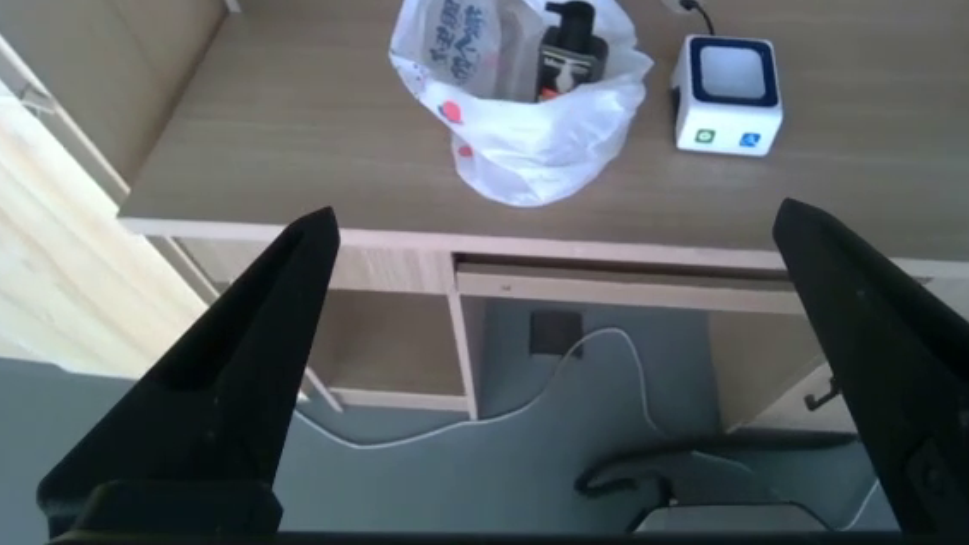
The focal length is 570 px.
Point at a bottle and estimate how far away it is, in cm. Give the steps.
Pixel: (572, 48)
Opposite edges: (540, 50), (608, 50)
Apparent span = 608 − 540 = 68 px
Physical span ≈ 6.5 cm
Distance = focal length × physical span / apparent span = 570 × 6.5 / 68 = 54.5 cm
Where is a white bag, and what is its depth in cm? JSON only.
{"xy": [533, 149], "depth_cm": 50.5}
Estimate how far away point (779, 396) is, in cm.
90.7
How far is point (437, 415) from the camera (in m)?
1.154
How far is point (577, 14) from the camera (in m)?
0.511
